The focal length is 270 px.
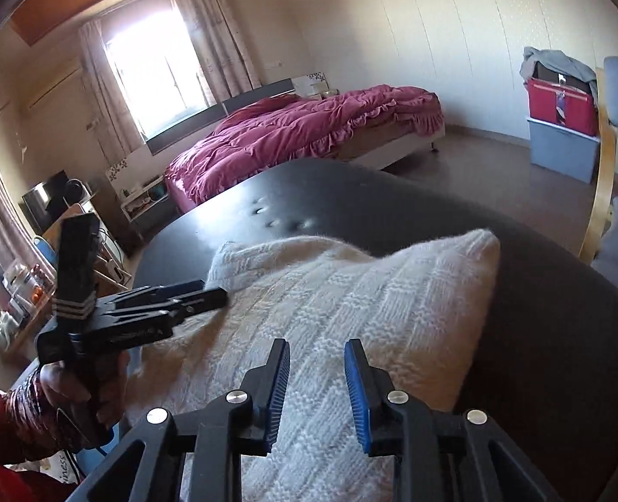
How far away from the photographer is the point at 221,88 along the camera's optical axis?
98.07 inches

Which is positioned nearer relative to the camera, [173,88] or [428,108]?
[428,108]

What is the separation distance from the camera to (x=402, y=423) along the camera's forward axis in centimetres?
6.2

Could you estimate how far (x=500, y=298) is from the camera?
17.9 centimetres

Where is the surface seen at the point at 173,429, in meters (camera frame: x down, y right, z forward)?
(0.051, -0.041, 0.058)

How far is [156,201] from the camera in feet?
7.817

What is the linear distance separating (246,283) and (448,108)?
8.717 feet

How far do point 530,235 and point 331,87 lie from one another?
3564 mm

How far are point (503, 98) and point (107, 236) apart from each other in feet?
11.531

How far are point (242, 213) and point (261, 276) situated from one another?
0.980ft

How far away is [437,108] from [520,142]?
0.886m

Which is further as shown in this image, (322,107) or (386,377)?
(322,107)

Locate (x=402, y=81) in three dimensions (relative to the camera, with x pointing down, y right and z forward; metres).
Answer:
(-1.780, 0.938, 2.228)

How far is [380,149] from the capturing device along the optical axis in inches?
54.83

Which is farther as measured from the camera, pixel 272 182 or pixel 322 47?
pixel 322 47

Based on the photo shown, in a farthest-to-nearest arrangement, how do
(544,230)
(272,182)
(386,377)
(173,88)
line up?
(173,88), (544,230), (272,182), (386,377)

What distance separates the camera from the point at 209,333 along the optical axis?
188 millimetres

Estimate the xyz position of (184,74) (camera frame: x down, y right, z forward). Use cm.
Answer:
(-199.8, -137.6, 226.0)

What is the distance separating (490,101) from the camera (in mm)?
1619

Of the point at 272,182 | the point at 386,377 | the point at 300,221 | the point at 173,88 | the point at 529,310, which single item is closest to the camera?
the point at 386,377

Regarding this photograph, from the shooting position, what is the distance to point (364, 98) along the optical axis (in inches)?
53.17

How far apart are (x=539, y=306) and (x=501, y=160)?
193.3cm

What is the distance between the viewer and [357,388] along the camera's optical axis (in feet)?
0.264
